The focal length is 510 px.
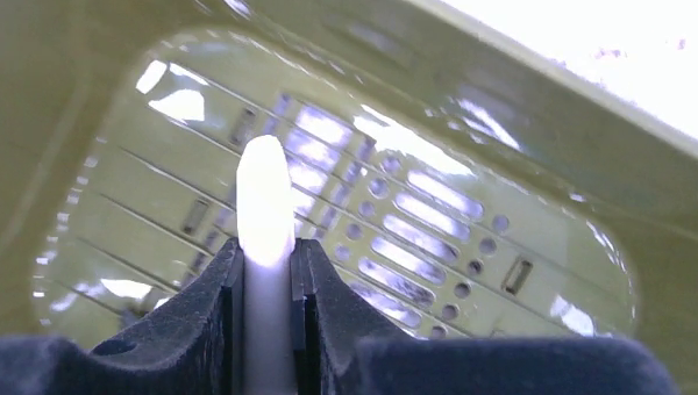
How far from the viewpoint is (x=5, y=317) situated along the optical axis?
277 millimetres

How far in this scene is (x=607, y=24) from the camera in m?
0.337

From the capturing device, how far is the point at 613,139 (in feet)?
0.703

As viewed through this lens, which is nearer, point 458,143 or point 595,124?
point 595,124

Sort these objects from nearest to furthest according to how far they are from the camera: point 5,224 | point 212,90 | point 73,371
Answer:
1. point 73,371
2. point 5,224
3. point 212,90

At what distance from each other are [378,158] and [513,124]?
90 mm

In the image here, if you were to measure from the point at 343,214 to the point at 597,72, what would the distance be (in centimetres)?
18.8

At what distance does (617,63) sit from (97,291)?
364mm

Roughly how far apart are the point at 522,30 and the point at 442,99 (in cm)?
11.9

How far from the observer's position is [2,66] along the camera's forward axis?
188 millimetres

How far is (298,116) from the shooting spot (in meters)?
0.309

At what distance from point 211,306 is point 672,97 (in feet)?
1.156

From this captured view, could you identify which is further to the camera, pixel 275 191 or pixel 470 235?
pixel 470 235

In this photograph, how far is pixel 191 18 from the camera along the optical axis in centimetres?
28.5

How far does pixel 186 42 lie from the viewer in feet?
0.982

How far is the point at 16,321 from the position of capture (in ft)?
0.946

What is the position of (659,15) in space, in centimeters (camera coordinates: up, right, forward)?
(11.7, 19.7, 33.9)

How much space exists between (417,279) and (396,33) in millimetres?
170

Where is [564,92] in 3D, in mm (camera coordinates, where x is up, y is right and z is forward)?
(40, 80, 196)

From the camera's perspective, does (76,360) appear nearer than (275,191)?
Yes

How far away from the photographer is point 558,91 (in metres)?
0.197

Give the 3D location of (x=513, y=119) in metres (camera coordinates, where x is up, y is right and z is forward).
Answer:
(0.037, 0.076, 0.243)

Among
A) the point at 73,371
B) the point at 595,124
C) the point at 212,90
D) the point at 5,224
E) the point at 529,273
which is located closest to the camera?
the point at 73,371
